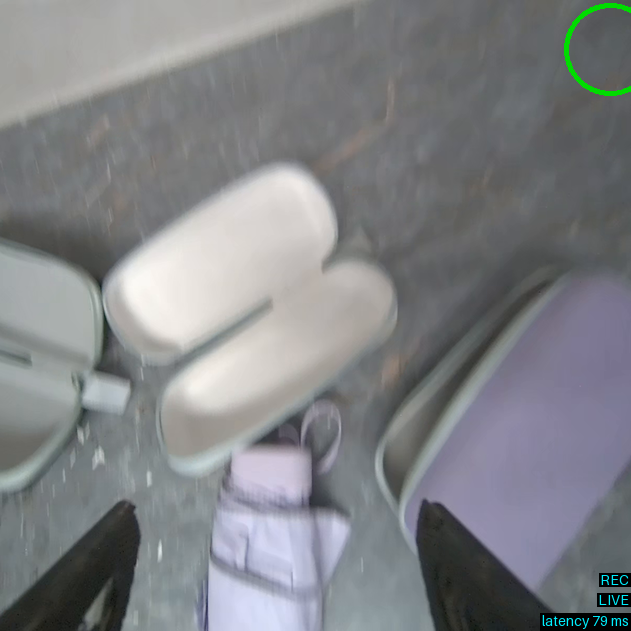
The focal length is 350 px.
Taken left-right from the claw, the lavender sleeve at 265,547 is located 0.5 in left.
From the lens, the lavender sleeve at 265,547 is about 8.3 in away.
